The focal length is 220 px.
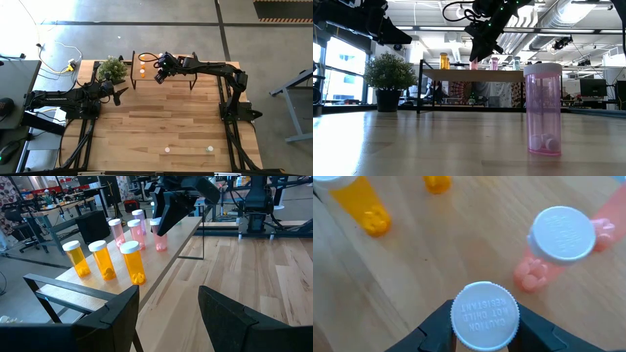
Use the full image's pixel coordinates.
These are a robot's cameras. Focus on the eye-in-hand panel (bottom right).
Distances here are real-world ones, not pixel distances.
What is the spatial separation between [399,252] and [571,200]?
0.137 m

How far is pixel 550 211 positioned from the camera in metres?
0.099

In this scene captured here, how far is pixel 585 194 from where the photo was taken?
17.4 centimetres

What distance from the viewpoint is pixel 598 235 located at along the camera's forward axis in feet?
0.483

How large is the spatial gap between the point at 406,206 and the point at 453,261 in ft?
0.200

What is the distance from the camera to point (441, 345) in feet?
0.207

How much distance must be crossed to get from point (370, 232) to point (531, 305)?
126 millimetres

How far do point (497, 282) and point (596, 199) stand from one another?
0.103 meters

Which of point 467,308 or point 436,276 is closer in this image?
point 467,308

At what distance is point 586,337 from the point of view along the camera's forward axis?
0.137 meters

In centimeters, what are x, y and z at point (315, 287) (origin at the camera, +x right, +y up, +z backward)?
(-22.2, -3.4, -30.3)

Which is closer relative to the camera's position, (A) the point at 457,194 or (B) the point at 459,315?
(B) the point at 459,315

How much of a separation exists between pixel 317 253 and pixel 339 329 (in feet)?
0.411

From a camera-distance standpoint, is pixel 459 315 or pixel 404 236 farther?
pixel 404 236

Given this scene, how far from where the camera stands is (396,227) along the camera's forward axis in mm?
166

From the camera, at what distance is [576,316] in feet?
0.466

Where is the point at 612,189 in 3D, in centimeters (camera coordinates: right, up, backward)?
(11.2, 5.8, -17.5)

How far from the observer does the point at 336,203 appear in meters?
0.175

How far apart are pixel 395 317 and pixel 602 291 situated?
24.1cm

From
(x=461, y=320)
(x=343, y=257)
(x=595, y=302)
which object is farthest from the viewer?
(x=343, y=257)

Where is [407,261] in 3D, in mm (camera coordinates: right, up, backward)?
(-45, 2, -157)

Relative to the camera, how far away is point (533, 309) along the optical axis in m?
0.144

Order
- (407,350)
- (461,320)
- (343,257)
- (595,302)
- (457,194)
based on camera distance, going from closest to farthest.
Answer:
(407,350), (461,320), (595,302), (457,194), (343,257)
